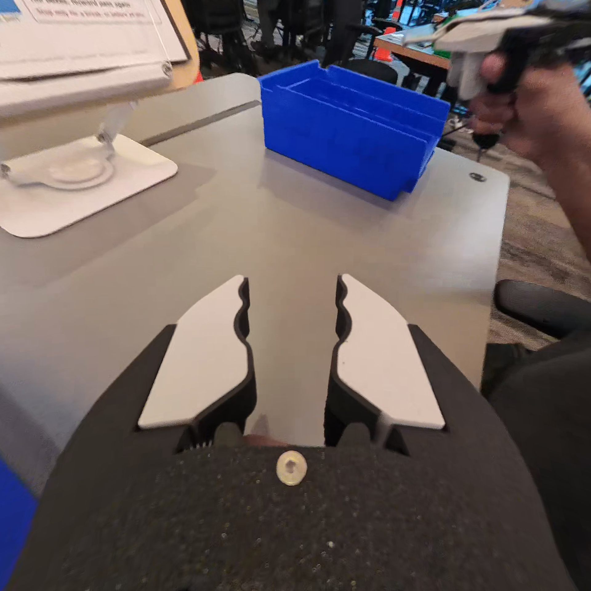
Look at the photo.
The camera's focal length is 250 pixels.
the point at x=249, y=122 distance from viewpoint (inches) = 20.9
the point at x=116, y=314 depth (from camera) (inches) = 9.5
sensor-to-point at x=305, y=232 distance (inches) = 13.8
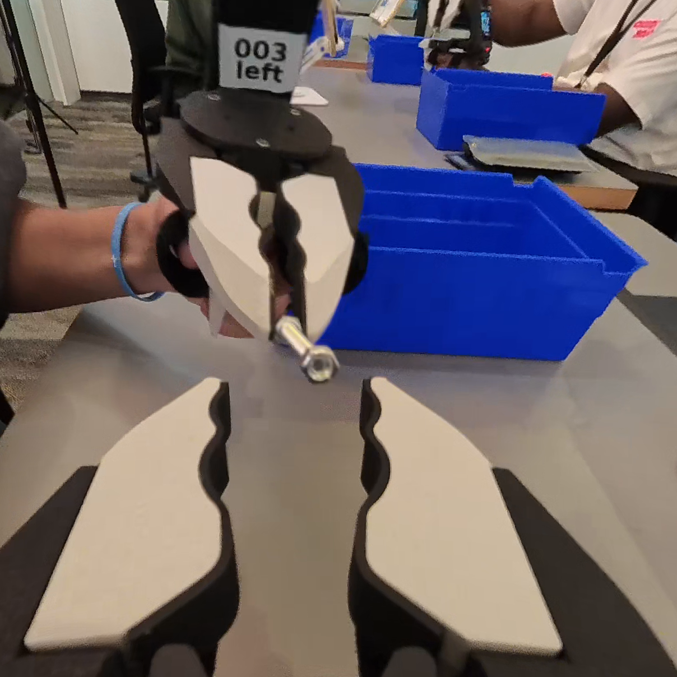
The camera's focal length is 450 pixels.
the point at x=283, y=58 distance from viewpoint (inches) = 9.3
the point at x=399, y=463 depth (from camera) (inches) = 3.6
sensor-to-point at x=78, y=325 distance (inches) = 15.9
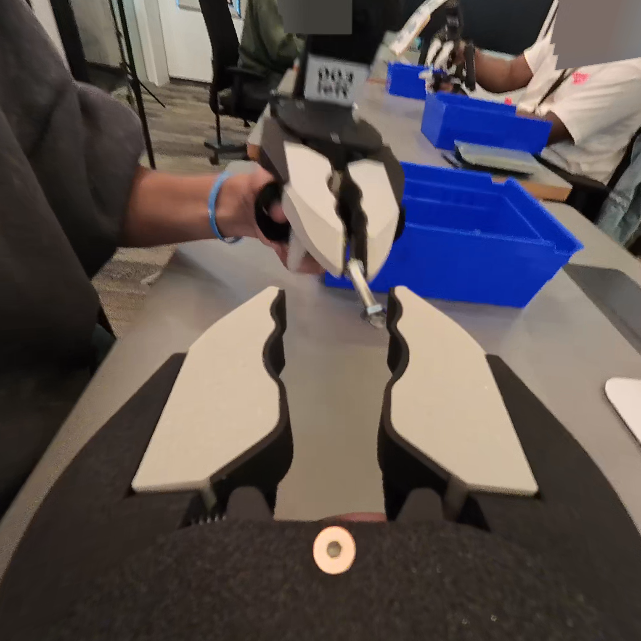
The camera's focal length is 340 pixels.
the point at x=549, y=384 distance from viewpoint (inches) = 13.3
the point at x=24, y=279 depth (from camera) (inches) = 10.4
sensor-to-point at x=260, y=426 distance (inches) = 2.9
